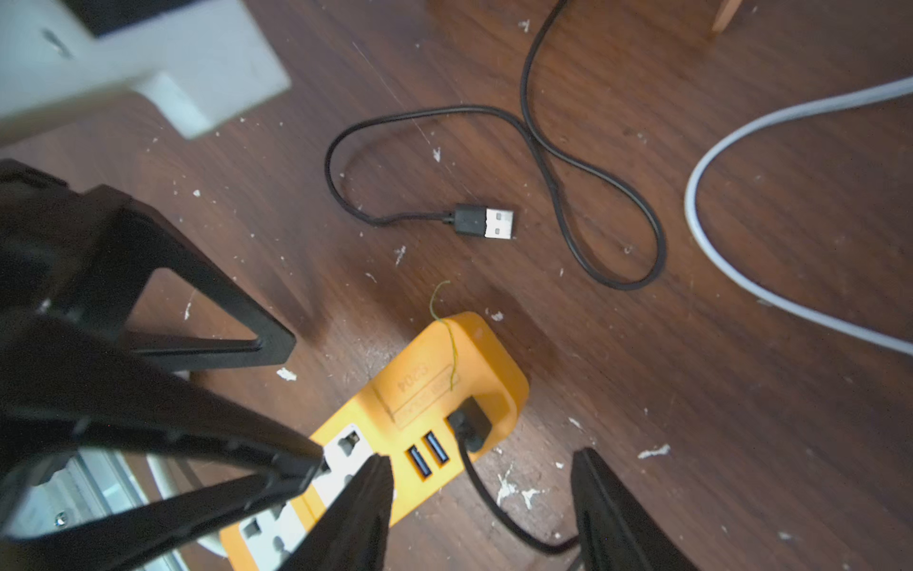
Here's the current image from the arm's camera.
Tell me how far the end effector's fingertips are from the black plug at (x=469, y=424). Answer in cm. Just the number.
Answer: 2.1
